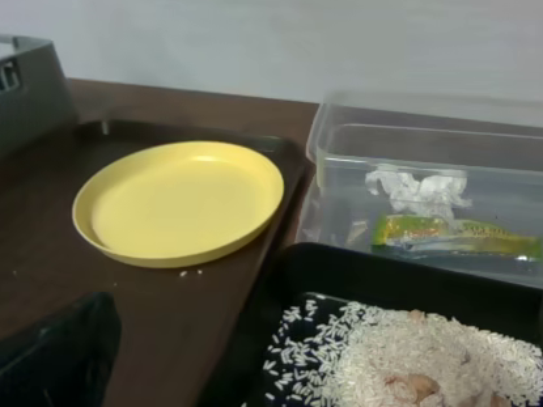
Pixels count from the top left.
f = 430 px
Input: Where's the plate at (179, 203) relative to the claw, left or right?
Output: left
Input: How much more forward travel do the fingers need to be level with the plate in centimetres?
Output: 27.7 cm
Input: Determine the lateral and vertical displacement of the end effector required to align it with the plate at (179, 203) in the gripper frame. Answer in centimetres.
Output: left by 13.3 cm, then down by 12.4 cm
